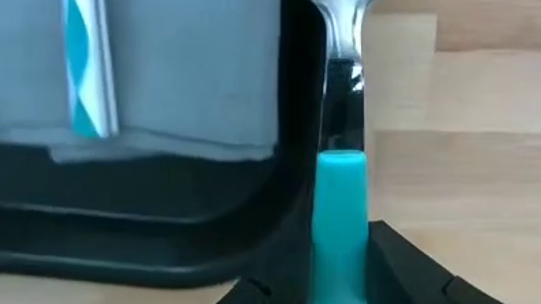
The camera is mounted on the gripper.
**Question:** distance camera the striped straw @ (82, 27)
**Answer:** About 15.5 centimeters.

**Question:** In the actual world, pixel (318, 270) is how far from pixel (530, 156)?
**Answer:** About 12.4 centimeters.

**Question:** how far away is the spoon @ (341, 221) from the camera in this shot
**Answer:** About 8.7 centimeters.

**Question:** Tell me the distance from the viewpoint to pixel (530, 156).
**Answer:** About 16.9 centimeters.

